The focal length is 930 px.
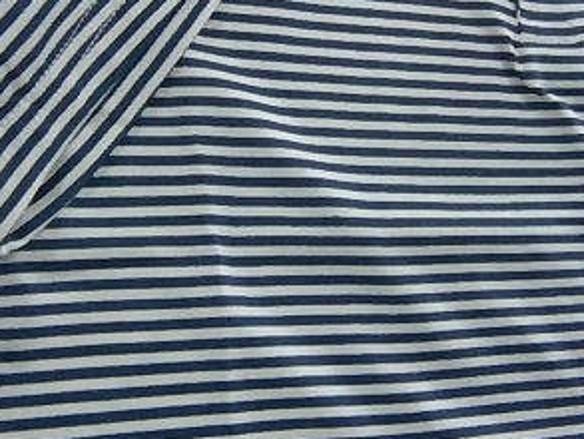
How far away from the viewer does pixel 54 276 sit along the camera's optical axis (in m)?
0.269

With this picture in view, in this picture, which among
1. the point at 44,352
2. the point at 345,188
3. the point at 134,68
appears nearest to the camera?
the point at 44,352

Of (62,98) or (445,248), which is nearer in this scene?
(62,98)

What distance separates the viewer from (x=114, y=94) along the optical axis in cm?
28.2

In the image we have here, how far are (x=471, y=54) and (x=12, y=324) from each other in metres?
0.180

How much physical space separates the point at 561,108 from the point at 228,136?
13.0 centimetres

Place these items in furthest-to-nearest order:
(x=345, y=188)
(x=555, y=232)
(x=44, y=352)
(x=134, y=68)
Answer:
(x=555, y=232)
(x=345, y=188)
(x=134, y=68)
(x=44, y=352)

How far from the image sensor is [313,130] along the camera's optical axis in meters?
0.304

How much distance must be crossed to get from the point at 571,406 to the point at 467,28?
137 mm

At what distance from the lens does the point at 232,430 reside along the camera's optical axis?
28.0cm

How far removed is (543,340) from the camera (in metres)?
0.322

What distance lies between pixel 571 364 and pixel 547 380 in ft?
0.038

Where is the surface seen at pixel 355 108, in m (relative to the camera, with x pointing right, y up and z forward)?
(0.022, 0.037, 0.311)

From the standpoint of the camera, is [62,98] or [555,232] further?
[555,232]

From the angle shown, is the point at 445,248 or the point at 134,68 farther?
the point at 445,248

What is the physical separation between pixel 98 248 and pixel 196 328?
37 mm

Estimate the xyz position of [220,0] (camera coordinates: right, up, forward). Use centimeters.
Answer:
(-2.4, 7.2, 30.0)

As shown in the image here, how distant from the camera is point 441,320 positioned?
1.017 ft

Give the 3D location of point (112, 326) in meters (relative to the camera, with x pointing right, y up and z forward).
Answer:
(-0.052, -0.030, 0.273)

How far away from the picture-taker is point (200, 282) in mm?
284

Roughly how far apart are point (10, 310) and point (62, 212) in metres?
0.031

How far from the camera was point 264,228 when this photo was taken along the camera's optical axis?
29.3 centimetres

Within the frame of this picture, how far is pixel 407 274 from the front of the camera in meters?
0.309
